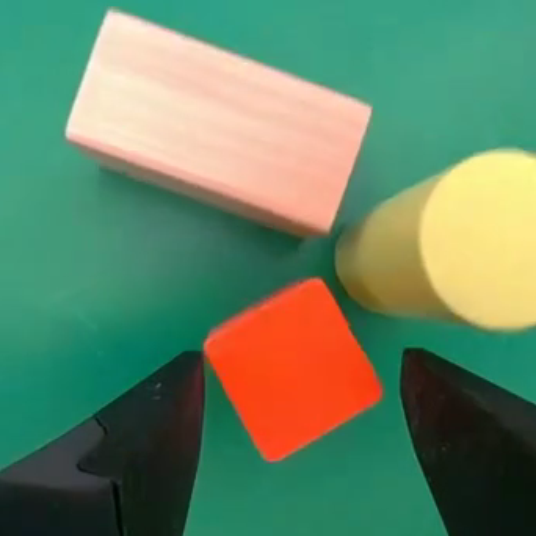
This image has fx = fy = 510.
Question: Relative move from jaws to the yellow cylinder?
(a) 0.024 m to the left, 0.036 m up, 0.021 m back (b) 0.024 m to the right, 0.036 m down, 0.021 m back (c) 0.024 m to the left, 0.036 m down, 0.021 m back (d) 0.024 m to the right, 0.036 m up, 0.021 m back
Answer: (d) 0.024 m to the right, 0.036 m up, 0.021 m back

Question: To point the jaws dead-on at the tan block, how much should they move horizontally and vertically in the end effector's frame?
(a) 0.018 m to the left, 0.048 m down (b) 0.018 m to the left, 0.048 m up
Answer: (b) 0.018 m to the left, 0.048 m up

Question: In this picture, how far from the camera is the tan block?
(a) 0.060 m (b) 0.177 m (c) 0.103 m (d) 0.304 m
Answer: (c) 0.103 m

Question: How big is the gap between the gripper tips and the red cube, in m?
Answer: 0.013 m

